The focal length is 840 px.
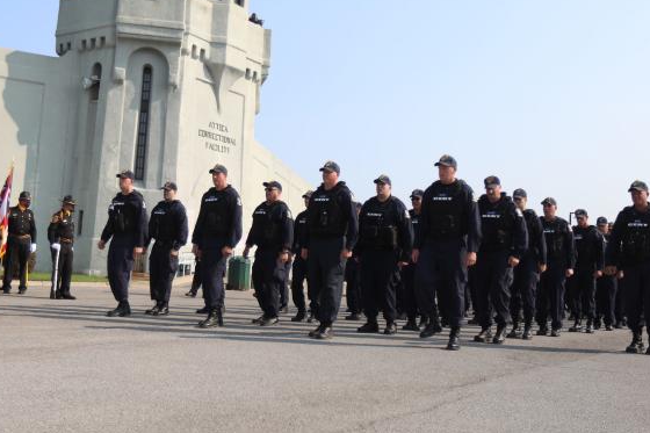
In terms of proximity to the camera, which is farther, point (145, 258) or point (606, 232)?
point (145, 258)

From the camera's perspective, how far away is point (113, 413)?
4.68m

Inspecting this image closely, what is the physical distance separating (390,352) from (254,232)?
371cm

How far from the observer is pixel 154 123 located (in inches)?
1335

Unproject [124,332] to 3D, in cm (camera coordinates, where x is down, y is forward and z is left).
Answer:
(127, 925, 220)

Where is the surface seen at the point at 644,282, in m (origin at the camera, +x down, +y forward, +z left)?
(0.80, 10.58, -3.90)

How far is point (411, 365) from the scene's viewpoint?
7.71 m

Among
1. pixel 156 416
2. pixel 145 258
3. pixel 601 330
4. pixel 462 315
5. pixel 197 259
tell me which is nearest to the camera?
pixel 156 416

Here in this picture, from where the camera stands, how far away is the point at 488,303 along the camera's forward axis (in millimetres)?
11219

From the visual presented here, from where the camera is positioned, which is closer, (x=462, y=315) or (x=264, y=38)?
(x=462, y=315)

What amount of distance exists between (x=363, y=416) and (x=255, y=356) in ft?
8.94

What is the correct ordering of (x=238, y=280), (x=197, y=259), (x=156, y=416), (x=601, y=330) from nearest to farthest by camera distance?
(x=156, y=416) < (x=197, y=259) < (x=601, y=330) < (x=238, y=280)

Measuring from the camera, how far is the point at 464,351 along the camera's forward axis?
9386 millimetres

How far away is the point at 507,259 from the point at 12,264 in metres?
10.5

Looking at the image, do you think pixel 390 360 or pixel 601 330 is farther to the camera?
pixel 601 330

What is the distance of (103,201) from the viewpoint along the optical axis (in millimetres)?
32856

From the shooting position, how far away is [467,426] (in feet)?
16.2

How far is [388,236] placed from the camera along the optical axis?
37.7 feet

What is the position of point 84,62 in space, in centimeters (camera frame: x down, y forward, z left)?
(-640, 3434, 999)

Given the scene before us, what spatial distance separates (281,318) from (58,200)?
22026 millimetres

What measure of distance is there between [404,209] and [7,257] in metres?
9.19

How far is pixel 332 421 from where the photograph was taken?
4.84 meters

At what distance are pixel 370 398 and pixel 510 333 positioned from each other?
7.21 meters
